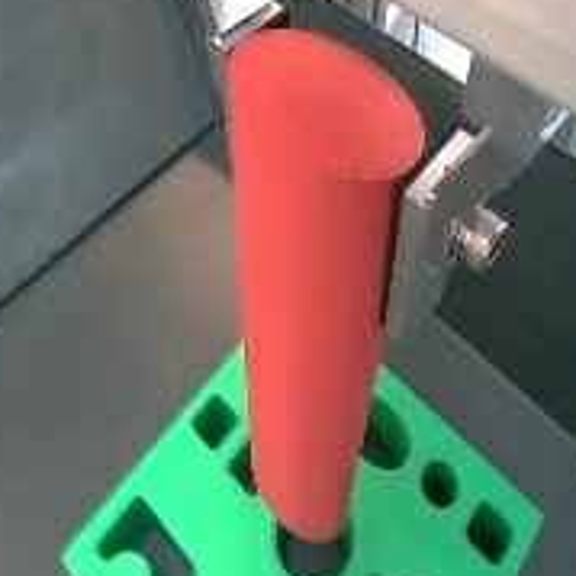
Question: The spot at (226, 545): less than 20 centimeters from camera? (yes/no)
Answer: No

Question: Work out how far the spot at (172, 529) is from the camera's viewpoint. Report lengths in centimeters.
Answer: 33.1 centimeters

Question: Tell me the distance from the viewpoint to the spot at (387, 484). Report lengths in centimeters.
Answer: 34.1 centimeters

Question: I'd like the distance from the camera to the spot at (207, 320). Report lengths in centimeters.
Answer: 47.1 centimeters

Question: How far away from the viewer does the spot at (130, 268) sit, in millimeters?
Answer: 503 millimeters

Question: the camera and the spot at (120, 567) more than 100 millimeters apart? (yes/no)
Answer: Yes

